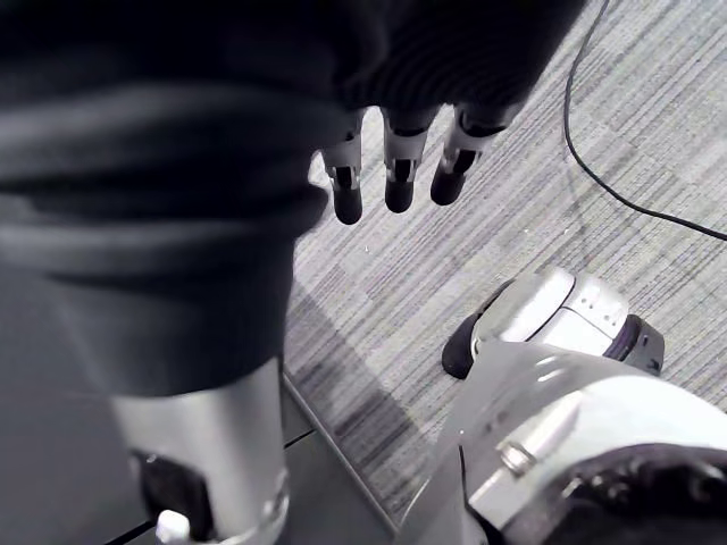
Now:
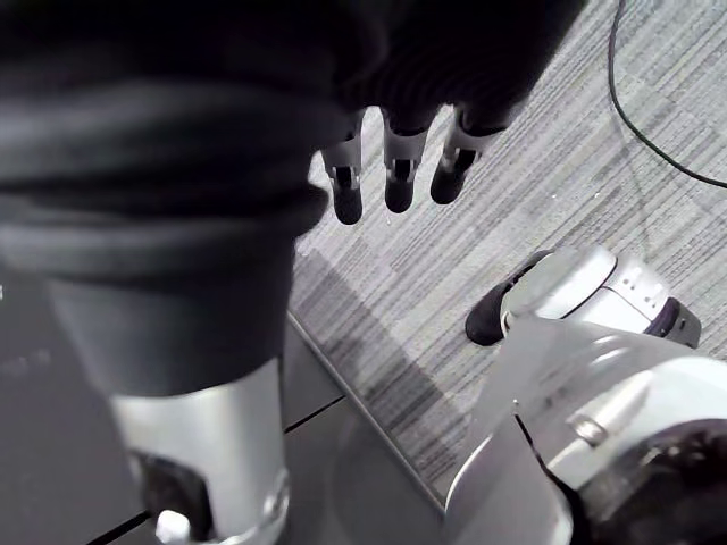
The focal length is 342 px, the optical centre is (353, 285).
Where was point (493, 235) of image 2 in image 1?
[469, 266]
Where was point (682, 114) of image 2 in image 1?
[644, 158]
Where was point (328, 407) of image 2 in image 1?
[296, 441]
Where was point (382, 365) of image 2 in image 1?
[356, 396]
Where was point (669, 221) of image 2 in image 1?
[635, 258]
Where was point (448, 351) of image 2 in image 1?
[423, 383]
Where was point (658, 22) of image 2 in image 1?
[620, 74]
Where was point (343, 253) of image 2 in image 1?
[319, 280]
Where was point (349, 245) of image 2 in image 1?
[326, 272]
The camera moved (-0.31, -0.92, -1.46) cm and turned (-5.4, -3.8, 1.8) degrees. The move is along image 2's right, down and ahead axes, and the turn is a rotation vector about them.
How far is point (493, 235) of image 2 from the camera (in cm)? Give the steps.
Match in image 1: (469, 266)
Lens distortion: small
Corrected for the turn = (469, 266) rotated by (5.4, 3.8, -1.8) degrees = (495, 228)
Disparity in y = 228 - 235 = -7 px, too small to triangulate
Depth by eye ≈ 61.6 cm
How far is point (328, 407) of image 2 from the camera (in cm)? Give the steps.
Match in image 1: (296, 441)
Lens distortion: small
Corrected for the turn = (296, 441) rotated by (5.4, 3.8, -1.8) degrees = (325, 404)
Disparity in x = 325 - 328 = -3 px, too small to triangulate
Depth by eye ≈ 41.1 cm
